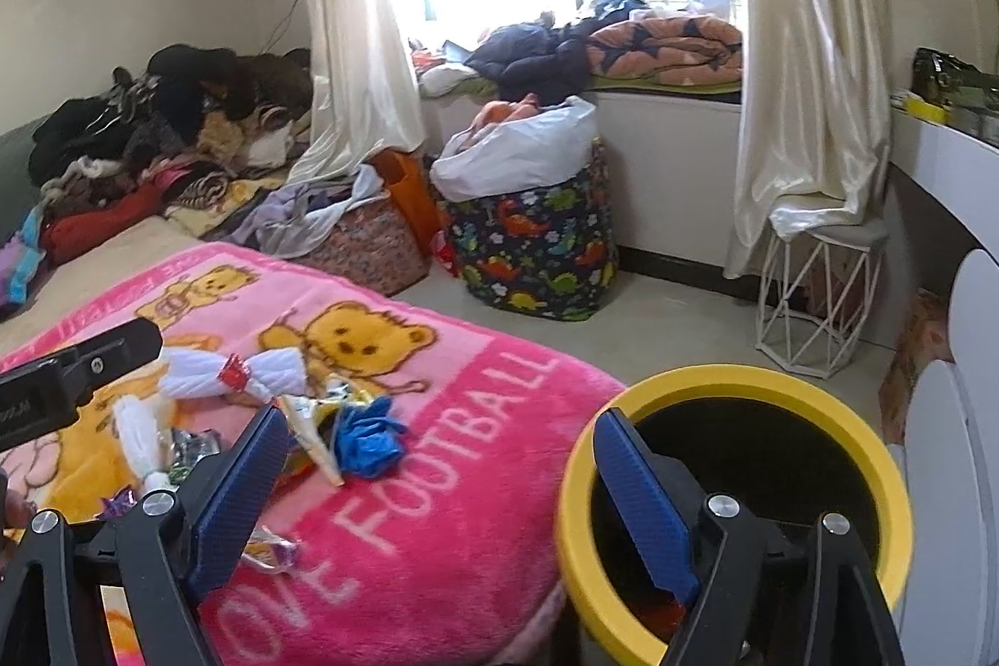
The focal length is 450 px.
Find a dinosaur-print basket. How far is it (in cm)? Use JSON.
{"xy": [538, 251], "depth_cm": 121.4}
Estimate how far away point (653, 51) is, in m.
1.124
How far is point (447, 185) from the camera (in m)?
1.209
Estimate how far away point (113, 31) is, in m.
1.547
